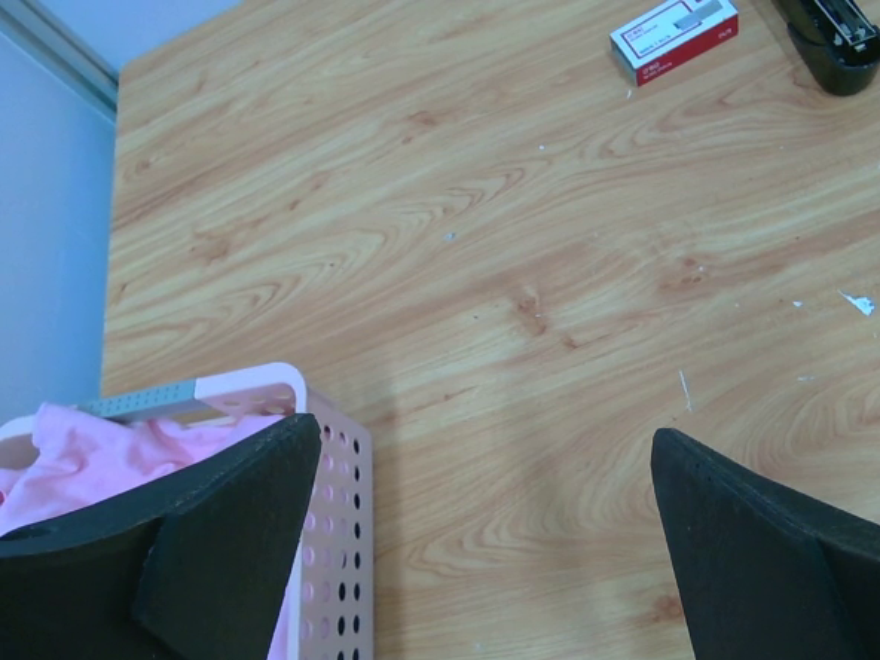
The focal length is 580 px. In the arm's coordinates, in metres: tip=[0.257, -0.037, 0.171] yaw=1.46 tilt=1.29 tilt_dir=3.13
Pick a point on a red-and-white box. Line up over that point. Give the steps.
Red-and-white box: at (678, 30)
Going straight down, the gripper lands at: (588, 519)
Gap right in the image ≈ 0.075 m
Gap up in the image ≈ 0.289 m
Image right, in the arm's axes = (cos(yaw), sin(yaw)) = (cos(1.46), sin(1.46)) = (0.111, 0.994)
Image up, in the arm's axes = (-sin(yaw), cos(yaw)) = (-0.994, 0.111)
Move = gap right * image right + gap up * image up = 0.075 * (0.111, 0.994) + 0.289 * (-0.994, 0.111) = (-0.279, 0.107) m
New position = tip + move = (0.257, -0.037) + (-0.279, 0.107) = (-0.022, 0.070) m
Length of the move = sqrt((-0.279)^2 + 0.107^2) = 0.299 m
Lined up to begin with (within 0.02 m)? 0.299 >= 0.02, so no
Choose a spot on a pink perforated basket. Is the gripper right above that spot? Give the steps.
Pink perforated basket: at (329, 598)
Going straight down, the gripper lands at: (588, 519)
Gap right in the image ≈ -0.109 m
Gap up in the image ≈ -0.039 m
Image right, in the arm's axes = (cos(yaw), sin(yaw)) = (cos(1.46), sin(1.46)) = (0.111, 0.994)
Image up, in the arm's axes = (-sin(yaw), cos(yaw)) = (-0.994, 0.111)
Move = gap right * image right + gap up * image up = -0.109 * (0.111, 0.994) + (-0.039) * (-0.994, 0.111) = (0.027, -0.113) m
New position = tip + move = (0.257, -0.037) + (0.027, -0.113) = (0.284, -0.150) m
Length of the move = sqrt(0.027^2 + (-0.113)^2) = 0.116 m
Lined up (within 0.02 m)? 0.116 >= 0.02, so no
